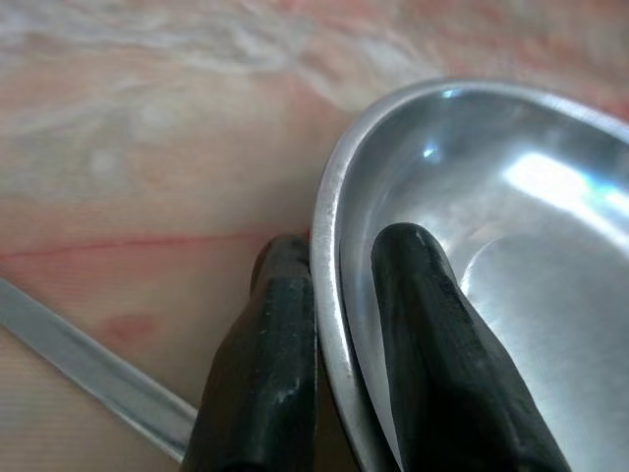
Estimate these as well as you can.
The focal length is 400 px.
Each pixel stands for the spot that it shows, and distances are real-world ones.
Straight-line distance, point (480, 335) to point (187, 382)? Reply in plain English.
The distance is about 0.069m.
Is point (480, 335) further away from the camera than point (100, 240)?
No
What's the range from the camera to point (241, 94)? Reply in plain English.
Close to 0.159m.
